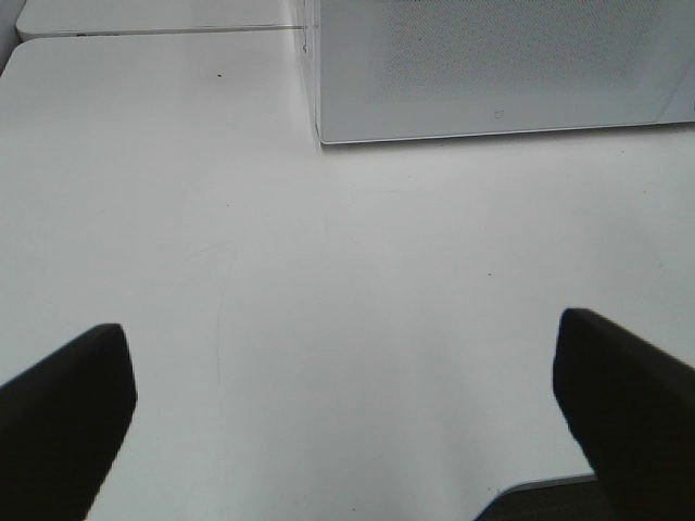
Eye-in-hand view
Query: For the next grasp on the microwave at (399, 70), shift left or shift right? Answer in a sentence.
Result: To bring the tool in line with the microwave at (399, 70), nudge it right.
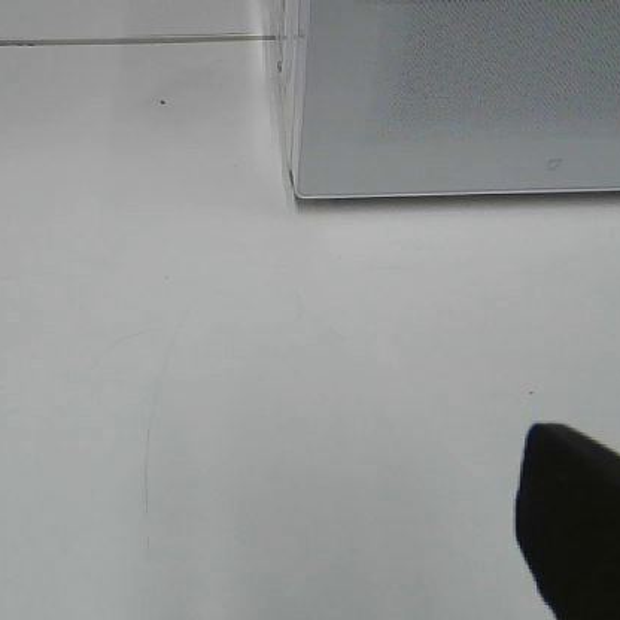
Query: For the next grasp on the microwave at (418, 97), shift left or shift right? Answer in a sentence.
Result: To bring the tool in line with the microwave at (418, 97), nudge it right.
